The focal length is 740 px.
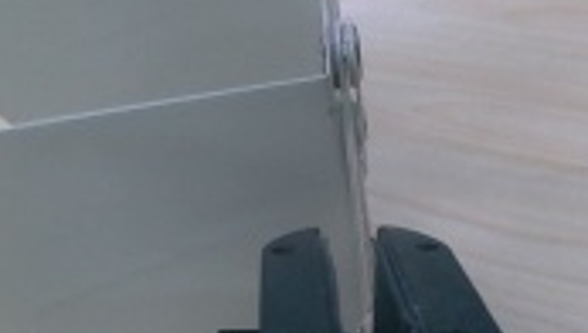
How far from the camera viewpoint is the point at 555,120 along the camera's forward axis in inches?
12.33

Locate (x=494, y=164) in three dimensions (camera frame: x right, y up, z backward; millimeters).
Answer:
(81, 0, -303)

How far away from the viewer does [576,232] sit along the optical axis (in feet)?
0.906

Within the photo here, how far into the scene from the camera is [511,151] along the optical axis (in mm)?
307

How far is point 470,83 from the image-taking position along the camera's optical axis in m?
0.335

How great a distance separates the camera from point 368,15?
14.85 inches

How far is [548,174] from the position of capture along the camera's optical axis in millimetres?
295

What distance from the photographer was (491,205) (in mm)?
291

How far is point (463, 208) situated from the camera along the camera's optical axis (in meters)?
0.292

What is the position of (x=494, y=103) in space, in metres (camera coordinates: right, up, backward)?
(0.087, 0.026, -0.325)

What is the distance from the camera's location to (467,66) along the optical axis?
343 mm

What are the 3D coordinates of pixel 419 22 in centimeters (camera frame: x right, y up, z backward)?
(6.1, 6.9, -36.8)

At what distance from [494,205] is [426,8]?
0.408 feet
